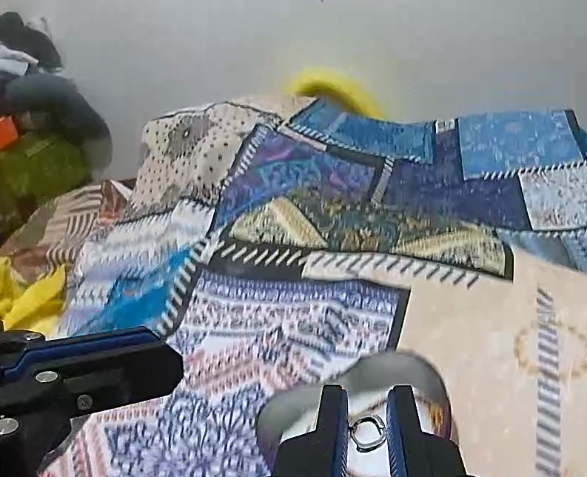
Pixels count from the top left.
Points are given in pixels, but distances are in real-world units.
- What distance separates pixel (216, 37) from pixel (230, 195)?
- approximately 108.9 cm
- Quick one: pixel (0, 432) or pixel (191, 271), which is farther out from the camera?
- pixel (191, 271)
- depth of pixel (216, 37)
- approximately 143.9 cm
